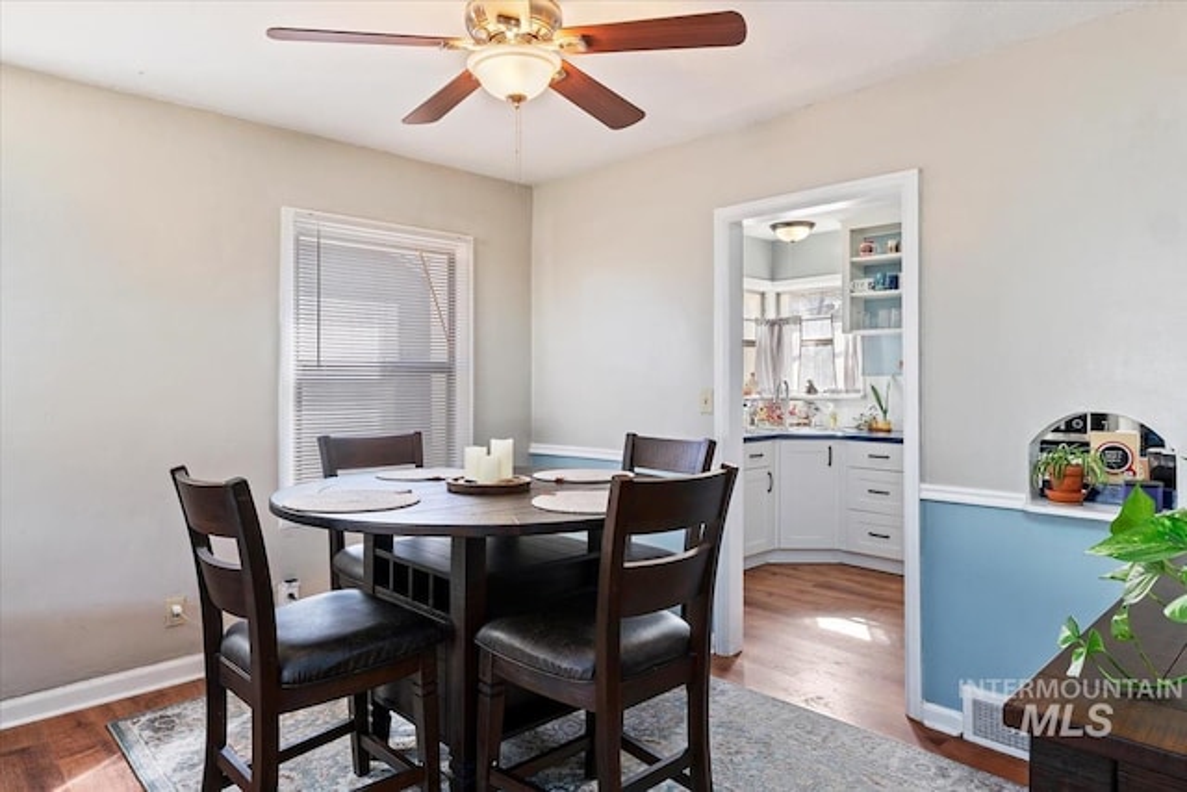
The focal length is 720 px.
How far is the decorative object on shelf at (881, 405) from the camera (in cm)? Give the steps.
Opposite edges: (888, 383), (887, 432)
Actual span: about 36.5 cm
Apparent span = sqrt((888 - 887)^2 + (432 - 383)^2) = 49 px
Distance from the camera = focal length * actual span / apparent span = 720 * 36.5 / 49 = 536.3 cm
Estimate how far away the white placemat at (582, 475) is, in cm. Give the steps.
Opposite edges: (532, 475), (633, 475)
Actual span: about 35.4 cm
Apparent span = 633 - 532 = 101 px
Distance from the camera = focal length * actual span / apparent span = 720 * 35.4 / 101 = 252.4 cm
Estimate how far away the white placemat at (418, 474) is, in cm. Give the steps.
Opposite edges: (375, 474), (462, 474)
Actual span: about 31.8 cm
Apparent span = 462 - 375 = 87 px
Distance from the camera = focal length * actual span / apparent span = 720 * 31.8 / 87 = 263.2 cm
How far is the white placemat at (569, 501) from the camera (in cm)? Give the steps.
Opposite edges: (531, 504), (608, 501)
Actual span: about 21.1 cm
Apparent span = sqrt((608 - 531)^2 + (504 - 501)^2) = 77 px
Distance from the camera = focal length * actual span / apparent span = 720 * 21.1 / 77 = 197.3 cm
